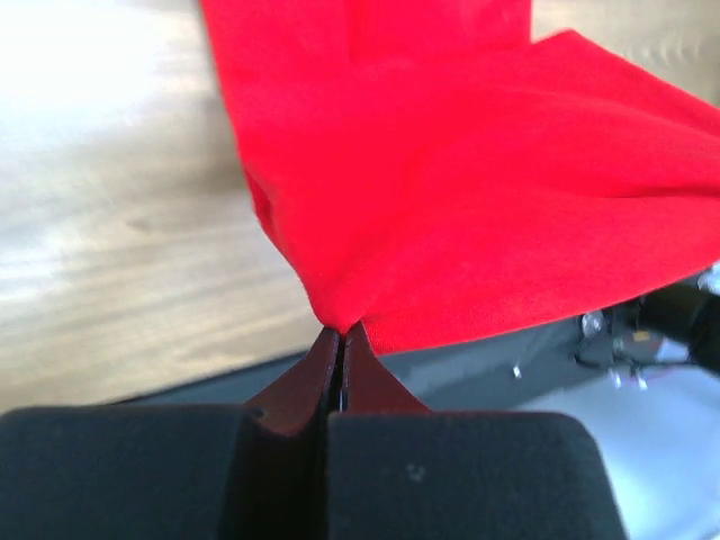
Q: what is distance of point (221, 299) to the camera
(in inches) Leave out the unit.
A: 11.4
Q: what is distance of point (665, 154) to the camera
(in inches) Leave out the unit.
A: 7.5
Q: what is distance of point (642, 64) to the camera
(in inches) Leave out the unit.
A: 14.9
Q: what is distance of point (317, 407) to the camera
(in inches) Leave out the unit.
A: 3.0
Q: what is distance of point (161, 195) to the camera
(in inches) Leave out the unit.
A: 10.1
